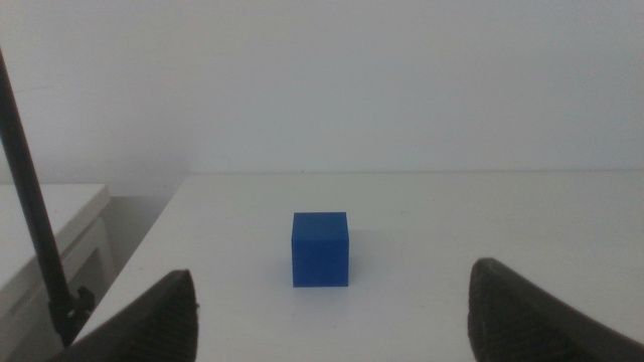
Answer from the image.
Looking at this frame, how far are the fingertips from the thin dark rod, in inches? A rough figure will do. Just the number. 17
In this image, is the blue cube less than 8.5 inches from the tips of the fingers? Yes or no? no
